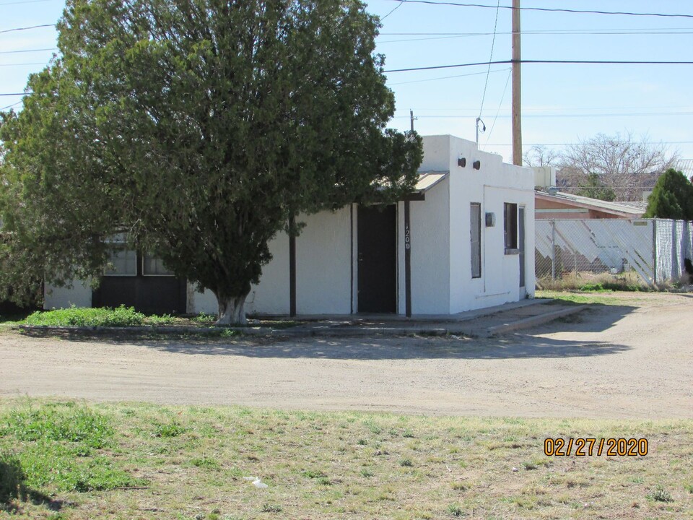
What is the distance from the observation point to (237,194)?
558 inches

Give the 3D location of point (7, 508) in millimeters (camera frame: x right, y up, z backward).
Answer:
(-2070, -1515, -4891)

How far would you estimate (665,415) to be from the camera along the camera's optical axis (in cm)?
770

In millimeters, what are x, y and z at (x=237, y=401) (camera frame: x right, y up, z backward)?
(-1164, -1502, -8523)

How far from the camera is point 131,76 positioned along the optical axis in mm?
13789

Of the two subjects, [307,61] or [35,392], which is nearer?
[35,392]

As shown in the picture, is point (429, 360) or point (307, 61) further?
point (307, 61)

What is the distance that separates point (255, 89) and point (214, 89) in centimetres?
74

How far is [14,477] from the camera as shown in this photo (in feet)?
17.2

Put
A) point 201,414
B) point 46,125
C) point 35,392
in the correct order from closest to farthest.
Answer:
1. point 201,414
2. point 35,392
3. point 46,125

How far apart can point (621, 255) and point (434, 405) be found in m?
20.4

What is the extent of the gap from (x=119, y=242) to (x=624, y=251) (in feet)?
53.0

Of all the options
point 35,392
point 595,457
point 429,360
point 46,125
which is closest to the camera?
point 595,457

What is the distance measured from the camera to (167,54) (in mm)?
13992

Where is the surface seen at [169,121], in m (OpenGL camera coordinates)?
(-3.08, 2.40, -13.91)

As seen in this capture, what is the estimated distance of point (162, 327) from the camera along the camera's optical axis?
50.3 feet

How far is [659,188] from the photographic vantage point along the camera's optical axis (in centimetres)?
2873

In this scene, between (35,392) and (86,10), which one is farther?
(86,10)

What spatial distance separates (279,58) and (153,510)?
10559 millimetres

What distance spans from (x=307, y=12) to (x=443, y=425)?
988 cm

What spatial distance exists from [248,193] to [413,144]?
11.8 ft

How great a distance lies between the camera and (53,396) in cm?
852

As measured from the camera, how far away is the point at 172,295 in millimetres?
19203
